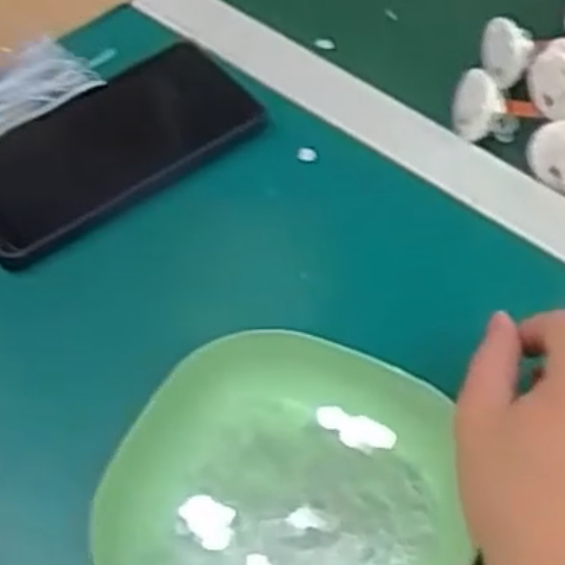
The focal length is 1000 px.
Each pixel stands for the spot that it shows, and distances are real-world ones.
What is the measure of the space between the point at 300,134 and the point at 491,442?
0.230 m

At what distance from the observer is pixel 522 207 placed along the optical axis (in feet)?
1.702

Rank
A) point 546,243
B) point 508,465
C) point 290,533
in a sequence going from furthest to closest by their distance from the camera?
point 546,243
point 290,533
point 508,465

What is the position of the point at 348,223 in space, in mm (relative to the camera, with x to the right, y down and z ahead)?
(34, -30, 518)

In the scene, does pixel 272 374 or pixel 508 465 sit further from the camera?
pixel 272 374

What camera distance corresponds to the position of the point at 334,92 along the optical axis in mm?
554

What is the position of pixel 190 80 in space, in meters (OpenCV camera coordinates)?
(-0.049, -0.109, 0.541)

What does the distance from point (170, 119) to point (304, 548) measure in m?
0.241

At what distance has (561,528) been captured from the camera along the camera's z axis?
0.352m

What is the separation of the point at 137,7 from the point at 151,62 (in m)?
0.051

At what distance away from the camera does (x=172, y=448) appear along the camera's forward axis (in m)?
0.410

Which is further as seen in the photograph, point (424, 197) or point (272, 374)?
point (424, 197)

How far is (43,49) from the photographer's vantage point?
1.810 ft

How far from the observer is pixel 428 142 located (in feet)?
1.764

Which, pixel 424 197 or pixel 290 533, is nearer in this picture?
pixel 290 533

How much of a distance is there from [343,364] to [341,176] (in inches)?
5.41

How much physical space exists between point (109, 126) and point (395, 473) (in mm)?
238

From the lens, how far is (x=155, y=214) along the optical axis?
50.5 cm

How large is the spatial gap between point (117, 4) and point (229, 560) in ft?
1.134

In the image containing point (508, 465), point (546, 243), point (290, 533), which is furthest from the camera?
point (546, 243)

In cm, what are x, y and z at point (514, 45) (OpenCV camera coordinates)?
(13.0, -13.3, 56.0)

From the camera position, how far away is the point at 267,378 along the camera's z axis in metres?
0.432

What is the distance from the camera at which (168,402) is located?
1.345 feet
